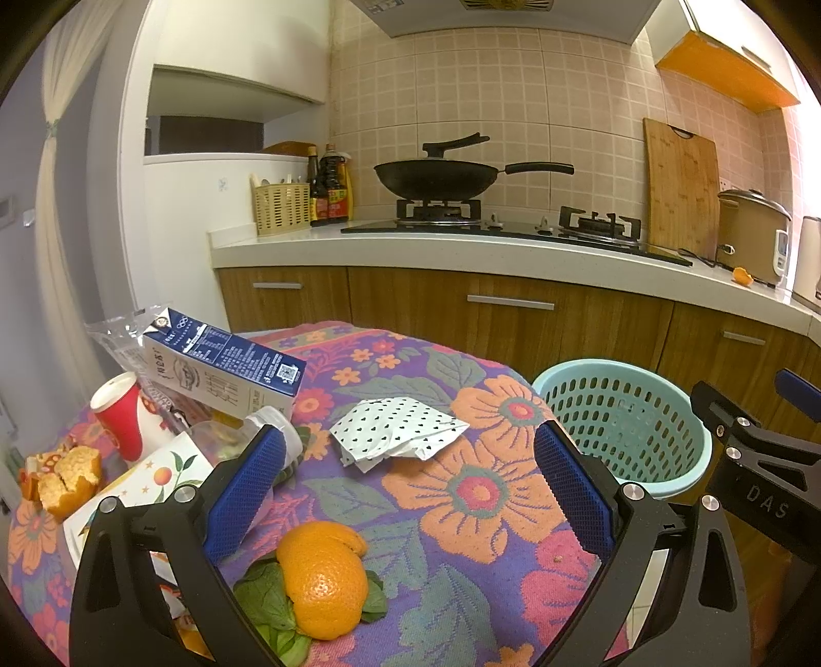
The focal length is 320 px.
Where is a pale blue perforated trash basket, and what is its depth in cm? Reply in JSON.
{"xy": [621, 426], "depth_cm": 43.2}
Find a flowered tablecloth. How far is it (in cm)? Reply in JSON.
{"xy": [477, 493], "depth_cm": 18.5}
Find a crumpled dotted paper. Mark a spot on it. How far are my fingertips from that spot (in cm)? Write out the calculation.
Where the fingertips would meet: at (410, 422), depth ≈ 13.1 cm
Crumpled dotted paper: at (395, 436), depth ≈ 20.0 cm
Forward = object depth − fingertip depth = 20.0 − 13.1 = 6.9 cm
Right of the fingertips ≈ -1.0 cm
Down from the fingertips ≈ 2.9 cm
Total distance = √(forward² + right² + down²) = √(6.9² + (-1.0)² + 2.9²) = 7.6 cm
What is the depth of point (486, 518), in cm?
16.6
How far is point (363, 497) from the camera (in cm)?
18.5
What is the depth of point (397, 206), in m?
0.788
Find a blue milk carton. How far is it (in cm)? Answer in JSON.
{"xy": [226, 367], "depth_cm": 18.9}
